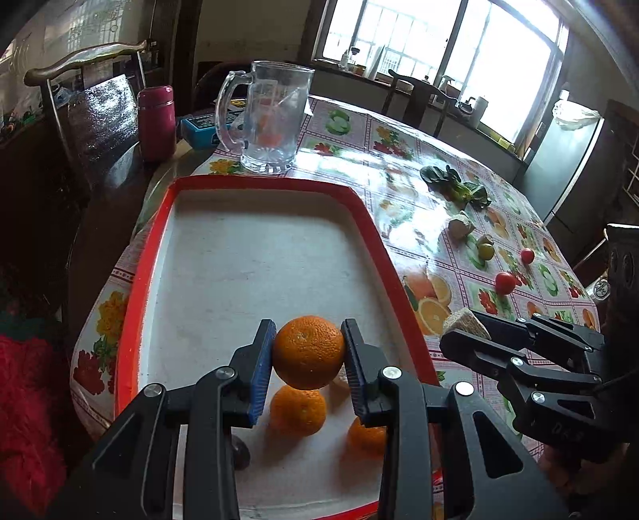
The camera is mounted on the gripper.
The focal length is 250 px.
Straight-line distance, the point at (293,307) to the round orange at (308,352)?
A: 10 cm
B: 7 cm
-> A
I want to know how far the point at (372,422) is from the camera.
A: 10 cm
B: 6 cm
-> B
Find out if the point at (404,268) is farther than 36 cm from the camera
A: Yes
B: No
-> B
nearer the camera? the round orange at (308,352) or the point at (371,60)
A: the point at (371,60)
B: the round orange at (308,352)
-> B
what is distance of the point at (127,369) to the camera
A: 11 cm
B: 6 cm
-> A
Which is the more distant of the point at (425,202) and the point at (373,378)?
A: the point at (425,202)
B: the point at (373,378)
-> A
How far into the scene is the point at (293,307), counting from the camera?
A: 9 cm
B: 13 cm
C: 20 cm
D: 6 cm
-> C
